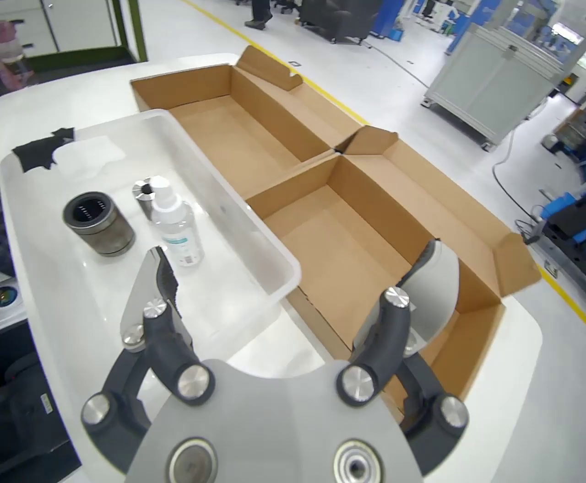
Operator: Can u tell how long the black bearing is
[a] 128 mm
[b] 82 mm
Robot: [b]
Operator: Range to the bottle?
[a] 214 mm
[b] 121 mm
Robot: [a]
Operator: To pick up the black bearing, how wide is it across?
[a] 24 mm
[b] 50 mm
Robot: [b]
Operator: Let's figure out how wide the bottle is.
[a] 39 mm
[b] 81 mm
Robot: [a]
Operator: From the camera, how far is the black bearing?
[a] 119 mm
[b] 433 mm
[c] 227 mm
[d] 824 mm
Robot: [c]
